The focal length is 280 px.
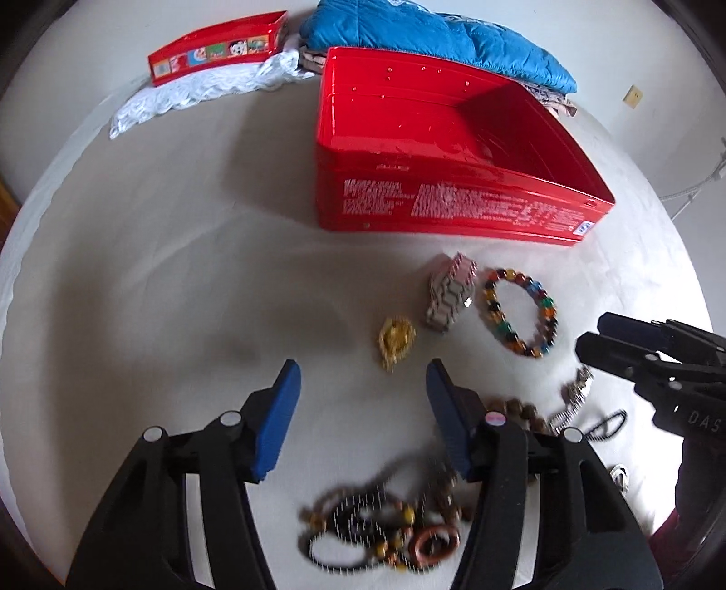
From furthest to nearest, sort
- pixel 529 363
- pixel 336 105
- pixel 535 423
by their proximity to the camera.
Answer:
pixel 336 105 → pixel 529 363 → pixel 535 423

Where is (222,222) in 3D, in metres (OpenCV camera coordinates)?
(-0.103, -0.056, 0.180)

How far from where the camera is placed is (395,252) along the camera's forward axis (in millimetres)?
183

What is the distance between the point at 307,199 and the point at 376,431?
0.16m

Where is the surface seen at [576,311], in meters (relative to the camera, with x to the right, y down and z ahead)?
(0.175, 0.010, 0.181)

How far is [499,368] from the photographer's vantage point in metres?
0.16

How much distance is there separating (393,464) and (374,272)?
0.11 m

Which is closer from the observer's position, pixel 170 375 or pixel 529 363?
pixel 170 375

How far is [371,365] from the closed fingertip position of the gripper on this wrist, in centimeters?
2.1

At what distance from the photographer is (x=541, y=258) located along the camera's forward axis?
19.8 cm

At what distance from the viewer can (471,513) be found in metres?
0.12

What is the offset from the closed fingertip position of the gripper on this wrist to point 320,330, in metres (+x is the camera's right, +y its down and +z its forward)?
(-0.025, -0.017, 0.025)

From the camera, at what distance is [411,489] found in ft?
0.41

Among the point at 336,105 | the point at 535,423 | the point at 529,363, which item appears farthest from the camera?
the point at 336,105

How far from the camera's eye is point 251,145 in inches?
8.64

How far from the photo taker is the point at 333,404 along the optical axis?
14.0cm

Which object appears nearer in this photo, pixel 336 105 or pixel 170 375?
pixel 170 375

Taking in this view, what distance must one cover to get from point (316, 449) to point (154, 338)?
0.12 m

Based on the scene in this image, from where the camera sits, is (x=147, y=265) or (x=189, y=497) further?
(x=147, y=265)

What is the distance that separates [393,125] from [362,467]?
11.81 inches

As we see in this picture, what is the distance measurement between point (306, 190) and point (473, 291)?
0.14 metres

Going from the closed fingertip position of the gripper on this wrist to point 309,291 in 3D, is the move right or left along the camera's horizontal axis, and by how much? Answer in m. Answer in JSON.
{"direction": "left", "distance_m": 0.033}

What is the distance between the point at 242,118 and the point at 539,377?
36.7cm

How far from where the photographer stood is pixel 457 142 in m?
0.25

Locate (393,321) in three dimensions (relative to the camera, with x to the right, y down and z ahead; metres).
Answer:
(0.017, 0.013, 0.159)

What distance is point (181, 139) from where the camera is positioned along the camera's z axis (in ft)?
0.73

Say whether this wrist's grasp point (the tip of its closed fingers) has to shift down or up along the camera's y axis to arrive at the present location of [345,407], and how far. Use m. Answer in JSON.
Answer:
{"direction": "down", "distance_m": 0.023}
